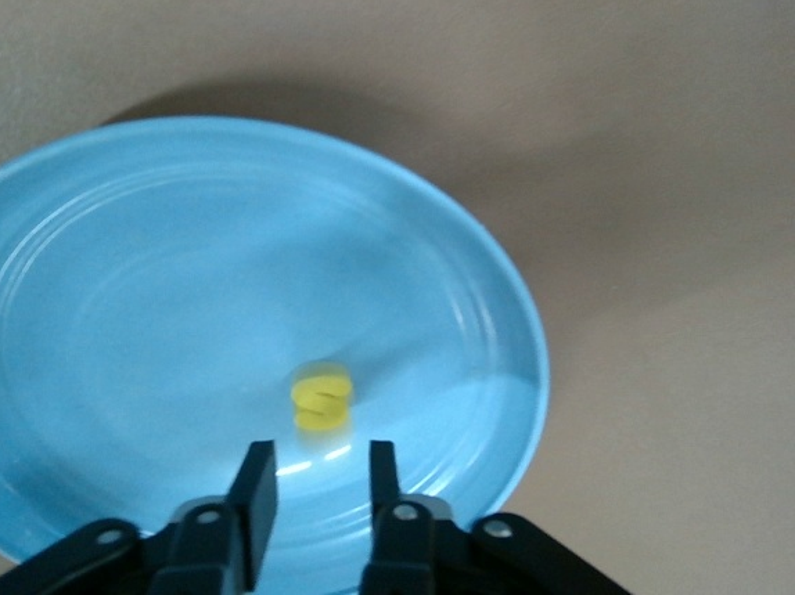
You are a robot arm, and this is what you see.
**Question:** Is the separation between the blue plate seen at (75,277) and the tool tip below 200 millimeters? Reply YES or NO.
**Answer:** YES

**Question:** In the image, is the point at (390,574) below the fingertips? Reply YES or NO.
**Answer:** YES

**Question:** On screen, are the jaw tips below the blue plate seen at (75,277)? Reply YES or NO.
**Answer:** YES

